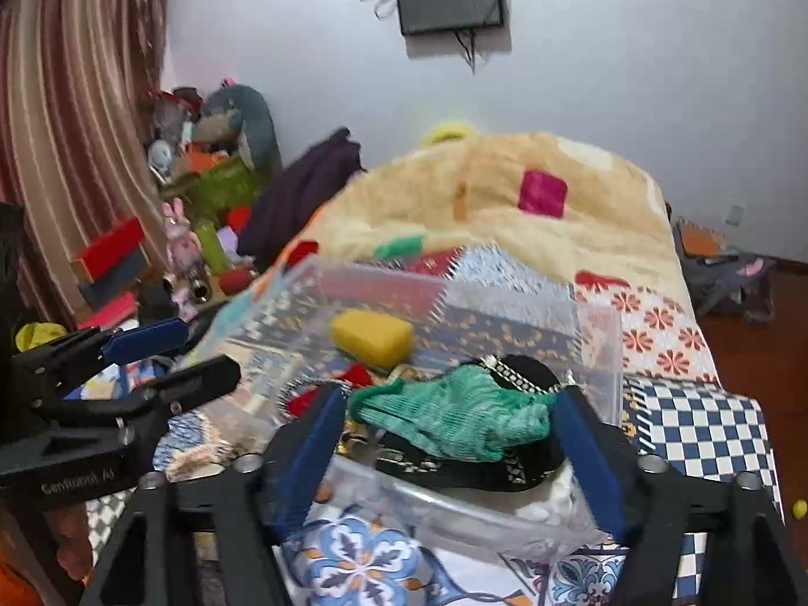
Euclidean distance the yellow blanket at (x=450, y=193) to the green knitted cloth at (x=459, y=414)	54.5 cm
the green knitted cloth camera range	16.2 cm
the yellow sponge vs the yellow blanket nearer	The yellow sponge
